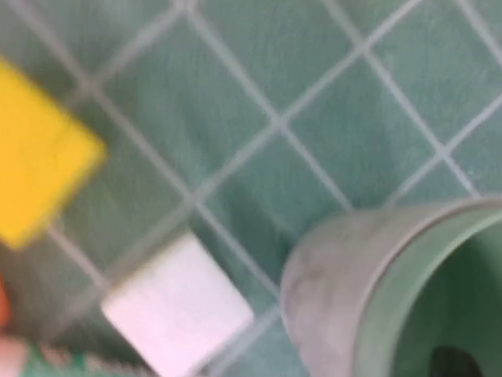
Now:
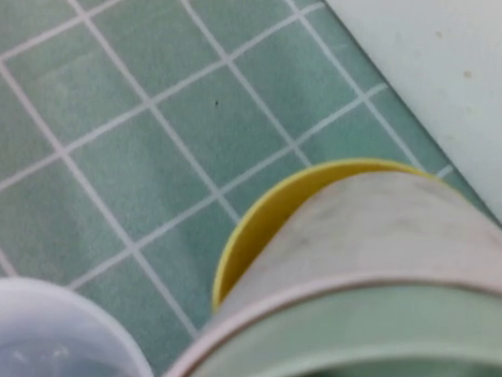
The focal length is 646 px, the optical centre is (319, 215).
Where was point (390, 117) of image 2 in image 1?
out of view
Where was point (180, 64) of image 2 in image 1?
out of view
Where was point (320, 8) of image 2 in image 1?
out of view
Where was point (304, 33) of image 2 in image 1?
out of view
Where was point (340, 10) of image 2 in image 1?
out of view
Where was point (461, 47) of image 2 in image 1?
out of view
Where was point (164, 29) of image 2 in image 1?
out of view
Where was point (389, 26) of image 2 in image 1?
out of view
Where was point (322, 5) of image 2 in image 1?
out of view
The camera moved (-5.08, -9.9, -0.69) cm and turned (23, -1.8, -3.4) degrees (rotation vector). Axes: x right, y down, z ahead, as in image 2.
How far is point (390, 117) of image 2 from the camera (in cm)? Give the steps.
In image 1: out of view, so can't triangulate
Depth by eye ≈ 32.4 cm
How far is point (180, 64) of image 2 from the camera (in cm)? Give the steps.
In image 1: out of view, so can't triangulate
Depth by eye ≈ 31.0 cm
